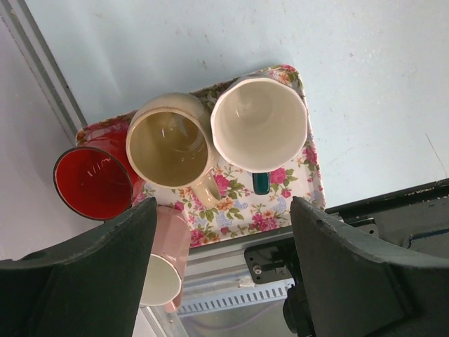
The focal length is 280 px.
[INFO] end effector lateral offset to the floral tray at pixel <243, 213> (cm): 2.7 to the right
[INFO] side offset from the gripper to the pink mug at pixel <165, 270> (cm): 6.6 to the left
[INFO] the red cup L/R of the gripper: left
[INFO] axial distance tip to the red cup (cm): 12.7
[INFO] forward distance from the jaw tips along the gripper's pointing direction to the pink mug at pixel <165, 270> (cm): 2.6
